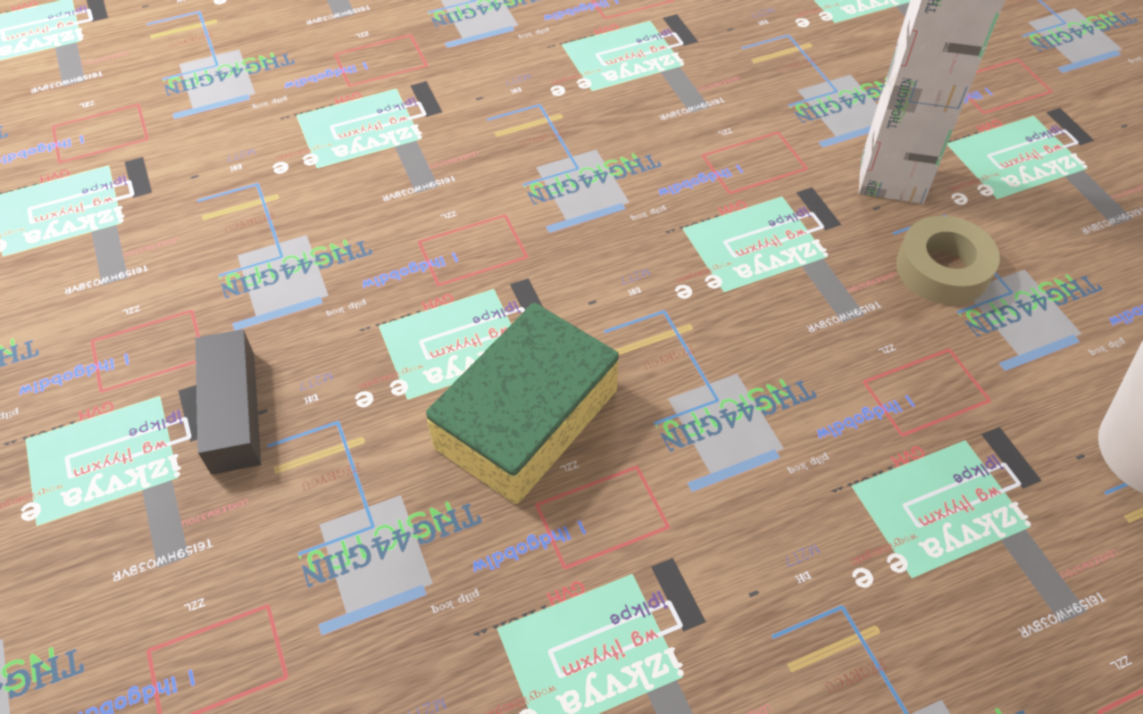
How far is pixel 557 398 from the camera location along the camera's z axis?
56.0 centimetres

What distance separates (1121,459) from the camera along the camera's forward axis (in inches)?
22.22

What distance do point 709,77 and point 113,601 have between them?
545mm

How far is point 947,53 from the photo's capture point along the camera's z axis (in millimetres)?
601

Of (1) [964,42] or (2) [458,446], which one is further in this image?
(1) [964,42]

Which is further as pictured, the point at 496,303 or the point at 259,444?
the point at 496,303

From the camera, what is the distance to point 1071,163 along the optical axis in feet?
2.367

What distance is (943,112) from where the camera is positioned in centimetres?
63.4

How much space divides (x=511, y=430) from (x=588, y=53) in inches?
14.68

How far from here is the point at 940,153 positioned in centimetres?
66.1

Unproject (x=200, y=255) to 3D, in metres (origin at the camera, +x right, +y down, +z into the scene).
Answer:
(-0.246, -0.067, 0.672)

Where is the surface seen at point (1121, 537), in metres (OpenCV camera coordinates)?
(0.300, 0.099, 0.553)

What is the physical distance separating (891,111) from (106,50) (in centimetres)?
59.5

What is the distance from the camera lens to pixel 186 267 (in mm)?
666

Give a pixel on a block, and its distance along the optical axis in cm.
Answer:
[227,402], 57.4 cm

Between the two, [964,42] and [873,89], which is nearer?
[964,42]

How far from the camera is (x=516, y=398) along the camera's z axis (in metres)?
0.560
